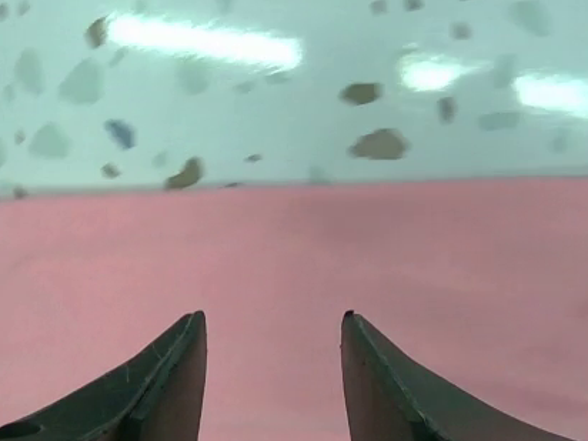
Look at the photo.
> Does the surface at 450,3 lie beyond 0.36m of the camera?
No
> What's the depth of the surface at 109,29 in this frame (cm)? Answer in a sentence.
In this image, the depth of the surface at 109,29 is roughly 23.7cm.
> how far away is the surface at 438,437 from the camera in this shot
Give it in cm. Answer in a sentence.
From the lens, the surface at 438,437 is about 6.8cm away.
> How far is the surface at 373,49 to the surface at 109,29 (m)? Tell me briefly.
Straight-line distance, the surface at 373,49 to the surface at 109,29: 0.111m.
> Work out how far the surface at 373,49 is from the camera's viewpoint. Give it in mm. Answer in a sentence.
The range from the camera to the surface at 373,49 is 209mm.
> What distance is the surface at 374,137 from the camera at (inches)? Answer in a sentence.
The range from the camera to the surface at 374,137 is 8.4in.
